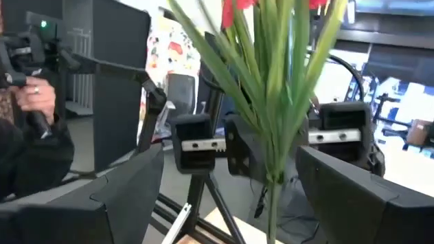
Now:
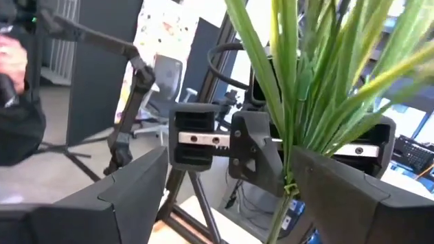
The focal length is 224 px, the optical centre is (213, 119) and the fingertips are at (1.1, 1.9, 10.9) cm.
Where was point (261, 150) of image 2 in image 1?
[249, 147]
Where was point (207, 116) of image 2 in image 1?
[205, 125]
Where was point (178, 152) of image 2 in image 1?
[183, 159]
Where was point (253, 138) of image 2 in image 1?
[242, 138]
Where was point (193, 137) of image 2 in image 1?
[195, 145]
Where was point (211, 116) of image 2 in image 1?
[208, 124]
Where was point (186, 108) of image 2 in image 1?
[184, 120]
